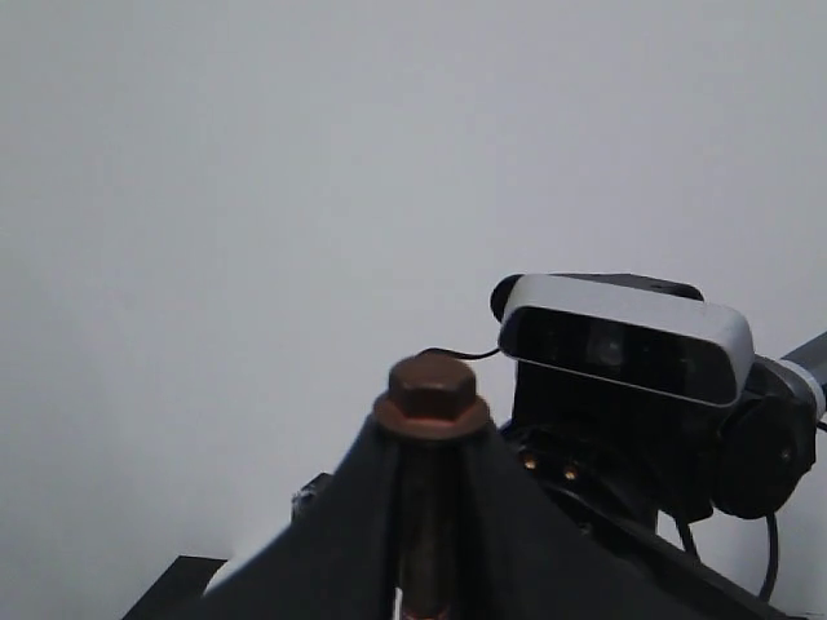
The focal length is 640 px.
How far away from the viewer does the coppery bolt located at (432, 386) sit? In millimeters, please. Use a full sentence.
The coppery bolt located at (432, 386) has a depth from the camera of 101 mm.
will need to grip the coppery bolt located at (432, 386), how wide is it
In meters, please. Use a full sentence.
The true width of the coppery bolt located at (432, 386) is 0.014 m.
